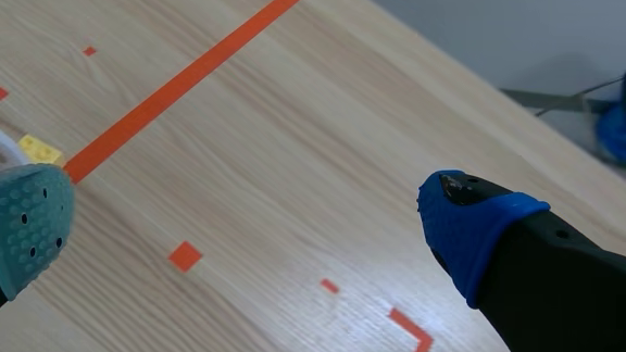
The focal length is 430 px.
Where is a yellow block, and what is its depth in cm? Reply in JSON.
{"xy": [40, 147], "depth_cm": 33.8}
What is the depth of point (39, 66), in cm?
37.8
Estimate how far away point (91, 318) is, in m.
0.30
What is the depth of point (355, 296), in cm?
36.0
